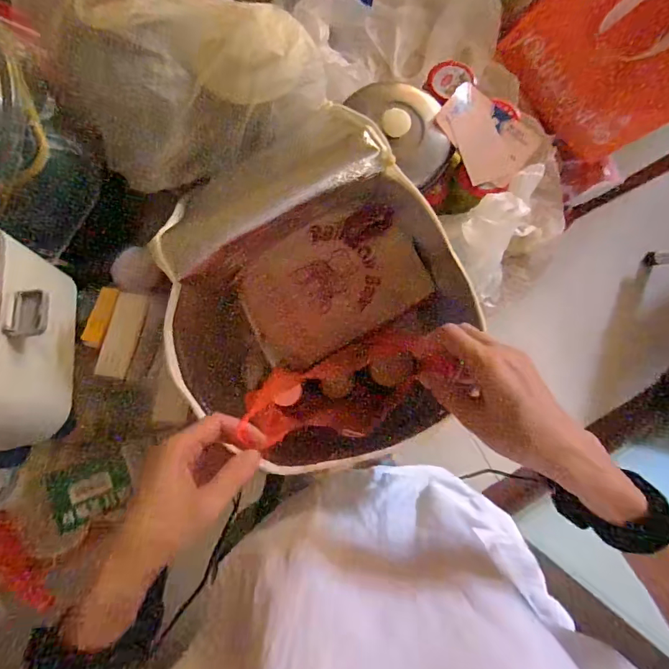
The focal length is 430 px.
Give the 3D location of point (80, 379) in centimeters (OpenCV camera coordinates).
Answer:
(-29.4, 4.9, 50.7)

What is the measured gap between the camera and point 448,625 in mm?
290

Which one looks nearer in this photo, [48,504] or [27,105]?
[27,105]

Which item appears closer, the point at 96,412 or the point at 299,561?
the point at 299,561

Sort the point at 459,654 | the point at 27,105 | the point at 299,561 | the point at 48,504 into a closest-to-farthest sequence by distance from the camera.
the point at 459,654, the point at 299,561, the point at 27,105, the point at 48,504

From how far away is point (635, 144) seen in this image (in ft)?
2.323

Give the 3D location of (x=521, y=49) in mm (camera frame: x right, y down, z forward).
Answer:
(329, -504, 718)

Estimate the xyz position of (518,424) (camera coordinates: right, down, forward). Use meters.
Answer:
(0.134, 0.063, 0.327)

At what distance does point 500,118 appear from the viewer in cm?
57.3

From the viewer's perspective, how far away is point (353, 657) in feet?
0.883

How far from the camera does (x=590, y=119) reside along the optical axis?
70.9 centimetres

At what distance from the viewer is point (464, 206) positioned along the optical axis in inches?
22.49

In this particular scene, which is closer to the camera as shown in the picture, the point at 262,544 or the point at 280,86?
the point at 262,544

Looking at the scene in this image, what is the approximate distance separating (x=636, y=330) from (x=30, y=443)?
1472 millimetres

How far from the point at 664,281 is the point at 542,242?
0.805 metres

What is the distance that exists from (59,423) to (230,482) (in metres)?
0.271

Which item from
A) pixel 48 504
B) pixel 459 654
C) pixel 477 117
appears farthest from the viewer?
pixel 477 117

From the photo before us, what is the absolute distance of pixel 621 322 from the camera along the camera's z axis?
136.3 cm

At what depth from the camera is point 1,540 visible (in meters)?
0.462

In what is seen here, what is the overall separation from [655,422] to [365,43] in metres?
1.064

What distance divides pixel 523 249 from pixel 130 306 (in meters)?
0.550

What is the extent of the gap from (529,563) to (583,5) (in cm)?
79.8

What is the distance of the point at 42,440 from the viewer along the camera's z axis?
482mm
